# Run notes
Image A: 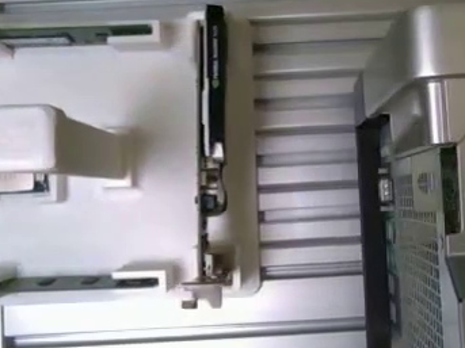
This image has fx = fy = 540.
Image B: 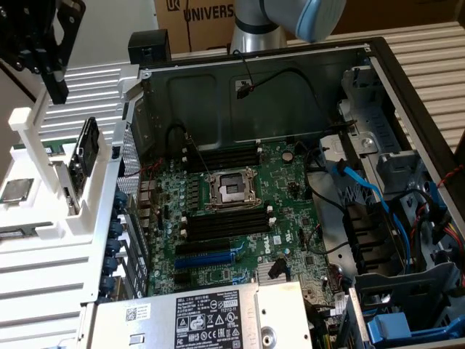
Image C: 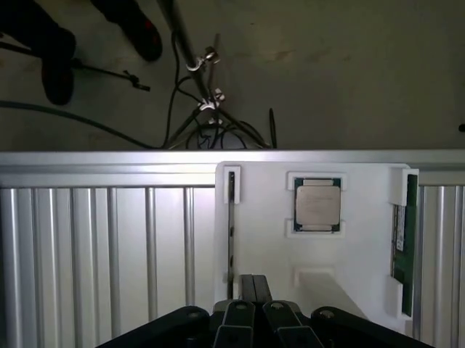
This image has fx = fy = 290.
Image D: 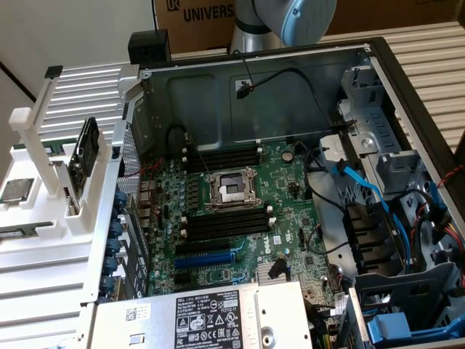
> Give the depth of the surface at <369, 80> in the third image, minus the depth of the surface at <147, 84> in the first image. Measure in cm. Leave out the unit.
76.1
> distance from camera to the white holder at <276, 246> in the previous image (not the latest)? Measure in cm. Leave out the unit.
28.5
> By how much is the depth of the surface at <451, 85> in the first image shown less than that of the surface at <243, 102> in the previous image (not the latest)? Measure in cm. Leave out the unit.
93.5
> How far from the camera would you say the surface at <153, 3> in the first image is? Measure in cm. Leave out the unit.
39.2
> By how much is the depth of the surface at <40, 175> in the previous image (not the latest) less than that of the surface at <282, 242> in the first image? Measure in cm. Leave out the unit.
8.5
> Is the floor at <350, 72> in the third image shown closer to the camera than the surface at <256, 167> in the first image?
No.
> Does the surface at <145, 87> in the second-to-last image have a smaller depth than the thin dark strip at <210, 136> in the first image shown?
No.
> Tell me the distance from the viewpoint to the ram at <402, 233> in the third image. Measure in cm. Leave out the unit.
26.9
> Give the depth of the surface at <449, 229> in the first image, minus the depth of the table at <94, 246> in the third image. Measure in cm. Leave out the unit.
-7.8
